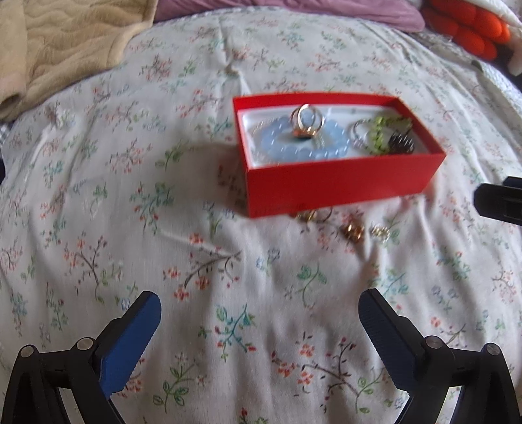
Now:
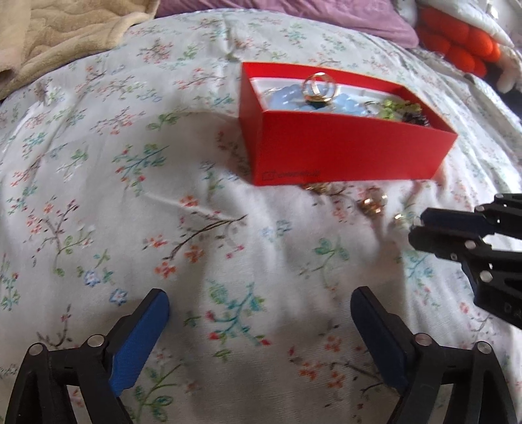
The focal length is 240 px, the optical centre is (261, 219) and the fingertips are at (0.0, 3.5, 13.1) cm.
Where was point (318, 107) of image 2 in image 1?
[305, 141]
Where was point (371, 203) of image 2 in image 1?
[353, 229]
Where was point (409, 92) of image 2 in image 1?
[402, 105]
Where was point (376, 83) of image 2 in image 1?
[368, 98]
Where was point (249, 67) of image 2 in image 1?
[238, 102]
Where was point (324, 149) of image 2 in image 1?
[307, 187]
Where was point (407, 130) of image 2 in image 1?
[390, 161]
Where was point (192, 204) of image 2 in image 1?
[199, 241]
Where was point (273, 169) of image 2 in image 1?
[263, 206]
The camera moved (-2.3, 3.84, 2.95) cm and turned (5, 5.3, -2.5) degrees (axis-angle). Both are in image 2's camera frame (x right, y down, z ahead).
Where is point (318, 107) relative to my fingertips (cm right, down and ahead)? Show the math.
Same point in image 1: (305, 141)
Lens distortion: too large to triangulate
Depth by eye ~ 16.7 cm
Right of the camera ~ 4.4 cm
Down from the camera ~ -8.6 cm
From the fingertips = (right, down, depth) - fingertips = (4.4, -8.6, 16.7) - (0.0, 3.5, 13.1) = (4.4, -12.1, 3.6) cm
Between the fingers? no
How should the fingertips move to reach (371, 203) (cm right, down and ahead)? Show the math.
Same point in image 1: (353, 229)
Lens distortion: small
Corrected for the turn = (353, 229) rotated by (-5, -5.3, 2.5) degrees = (328, 253)
Shift in y = 253 - 203 = 50 px
Pixels from centre = 253 - 219 = 34 px
Depth = (focal length * move down - pixels from centre * move ahead) / shift = (240 * 3.84 - 34 * 2.95) / 50 = (921.6 - 100.3) / 50 = 821.3 / 50 = 16.4 cm
Right of the camera ~ 8.1 cm
Down from the camera ~ -1.2 cm
From the fingertips = (right, down, depth) - fingertips = (8.1, -1.2, 16.4) - (0.0, 3.5, 13.1) = (8.1, -4.7, 3.3) cm
Between the fingers? no
